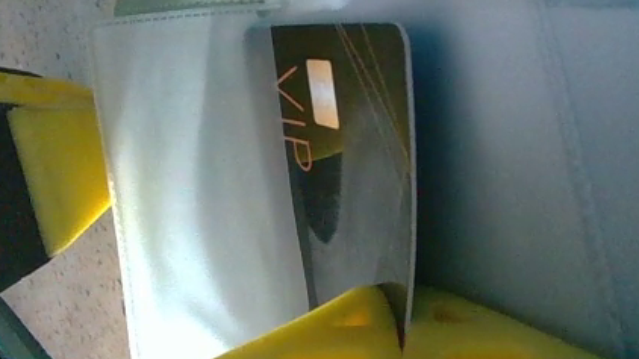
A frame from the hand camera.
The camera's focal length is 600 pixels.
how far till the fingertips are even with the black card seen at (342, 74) 1.7 centimeters
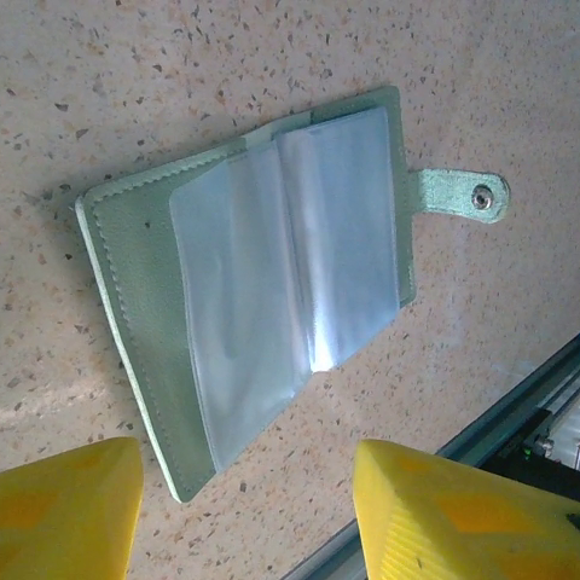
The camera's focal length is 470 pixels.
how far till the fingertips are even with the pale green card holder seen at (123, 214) 4.6 centimeters
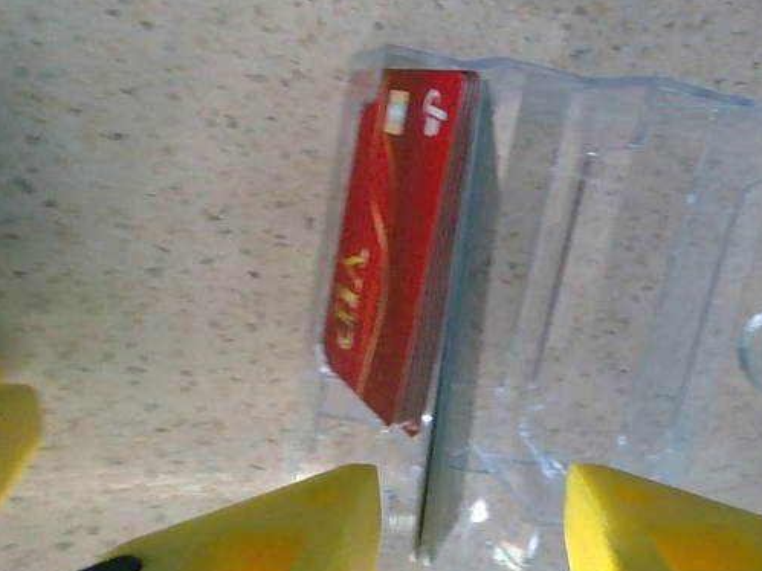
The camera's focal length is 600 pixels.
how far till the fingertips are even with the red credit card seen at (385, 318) 6.1 centimeters
